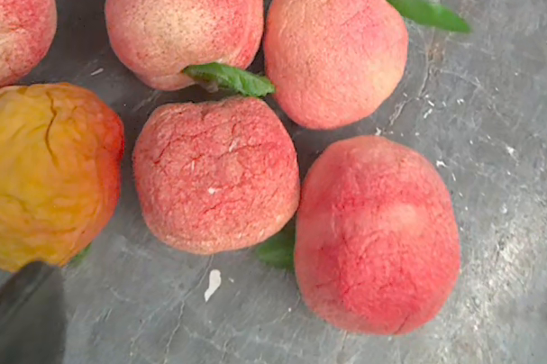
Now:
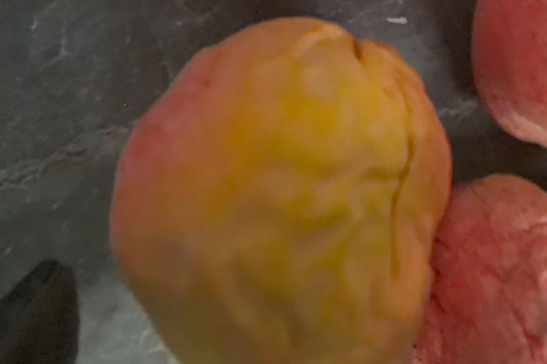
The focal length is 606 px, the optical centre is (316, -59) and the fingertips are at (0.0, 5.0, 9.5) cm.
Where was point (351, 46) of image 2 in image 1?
[19, 89]
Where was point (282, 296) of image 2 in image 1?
[5, 193]
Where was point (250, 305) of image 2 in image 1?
out of view
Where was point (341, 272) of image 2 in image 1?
[29, 172]
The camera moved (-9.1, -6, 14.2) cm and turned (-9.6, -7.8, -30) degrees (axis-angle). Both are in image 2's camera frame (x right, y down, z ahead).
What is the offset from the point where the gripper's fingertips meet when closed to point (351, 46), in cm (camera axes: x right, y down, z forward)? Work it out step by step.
In image 1: (19, 89)
Lens distortion: small
Corrected for the turn = (19, 89) rotated by (9.6, 7.8, 30) degrees = (108, -152)
Disparity in x = 108 − 351 = -243 px
Pixels from centre = 108 − 316 = -208 px
Depth = (focal length × move right − pixels from centre × move ahead) ÷ disparity = (606 × (-9.1) − (-208) × 14.2) ÷ (-243) = (-5514.6 − (-2953.6)) ÷ (-243) = -2561 ÷ (-243) = 10.5 cm
Right of the camera = (x − centre x) × depth ÷ focal length = (351 − 316) × 10.5 ÷ 606 = 0.6 cm
Down from the camera = (y − centre y) × depth ÷ focal length = (46 − (-59)) × 10.5 ÷ 606 = 1.8 cm
From the fingertips = (right, down, depth) − fingertips = (0.6, 1.8, 10.5) − (0.0, 5.0, 9.5) = (0.6, -3.2, 1.0) cm
Between the fingers? no
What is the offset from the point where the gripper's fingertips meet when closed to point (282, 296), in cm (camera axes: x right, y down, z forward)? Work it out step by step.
In image 1: (5, 193)
Lens distortion: small
Corrected for the turn = (5, 193) rotated by (9.6, 7.8, 30) degrees = (58, -75)
Disparity in y = -75 − 296 = -371 px
Pixels from centre = -75 − (-59) = -16 px
Depth = (focal length × move down − pixels from centre × move ahead) ÷ disparity = (606 × (-6) − (-16) × 14.2) ÷ (-371) = (-3636 − (-227.2)) ÷ (-371) = -3408.8 ÷ (-371) = 9.2 cm
Right of the camera ≈ -0.5 cm
Down from the camera ≈ 5.0 cm
From the fingertips = (right, down, depth) − fingertips = (-0.5, 5.0, 9.2) − (0.0, 5.0, 9.5) = (-0.5, 0.0, -0.3) cm
Between the fingers? yes
